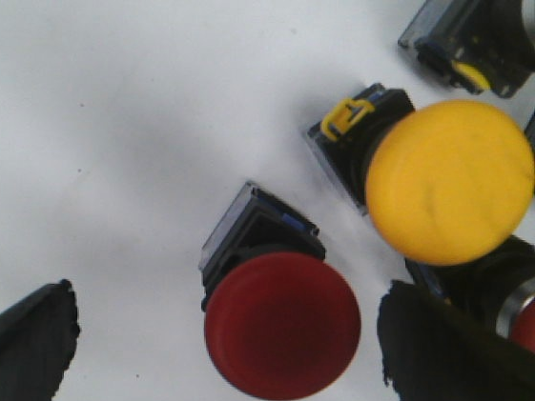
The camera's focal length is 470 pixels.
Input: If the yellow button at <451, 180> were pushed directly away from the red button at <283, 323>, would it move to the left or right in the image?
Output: Right
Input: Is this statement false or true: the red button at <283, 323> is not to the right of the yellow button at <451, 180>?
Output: True
